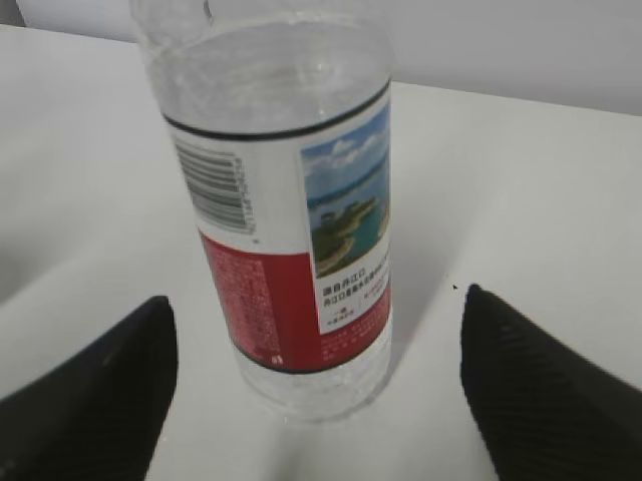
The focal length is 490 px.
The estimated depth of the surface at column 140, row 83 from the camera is 19.8 in.
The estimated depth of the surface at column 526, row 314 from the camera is 8.8 in.
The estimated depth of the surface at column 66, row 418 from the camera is 2.8 in.
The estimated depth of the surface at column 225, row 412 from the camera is 7.9 in.
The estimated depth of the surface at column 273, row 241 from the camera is 5.2 in.
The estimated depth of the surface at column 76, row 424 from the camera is 2.9 in.
